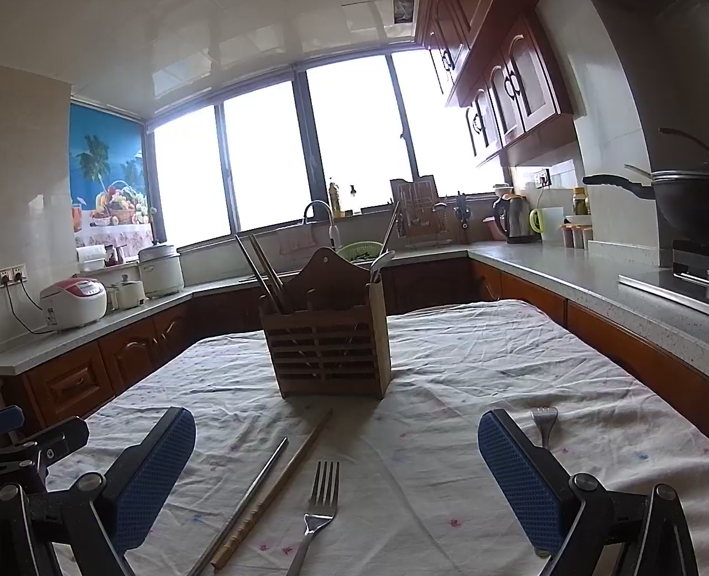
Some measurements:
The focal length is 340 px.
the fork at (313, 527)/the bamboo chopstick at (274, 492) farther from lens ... the bamboo chopstick
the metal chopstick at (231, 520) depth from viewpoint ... 21 cm
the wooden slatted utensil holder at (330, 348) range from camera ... 40 cm
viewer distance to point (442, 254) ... 152 cm
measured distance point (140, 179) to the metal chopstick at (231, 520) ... 277 cm
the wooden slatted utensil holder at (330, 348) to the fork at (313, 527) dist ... 22 cm
